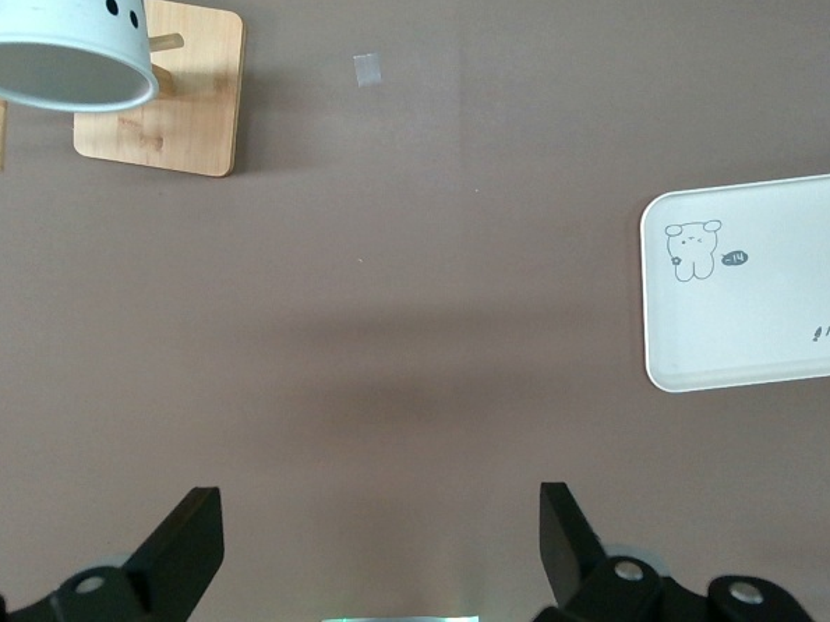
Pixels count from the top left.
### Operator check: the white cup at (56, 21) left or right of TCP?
left

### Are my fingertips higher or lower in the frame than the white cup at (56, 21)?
lower

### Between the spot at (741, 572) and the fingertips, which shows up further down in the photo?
the spot at (741, 572)

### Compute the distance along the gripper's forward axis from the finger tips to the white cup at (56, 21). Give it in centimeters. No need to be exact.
11 cm

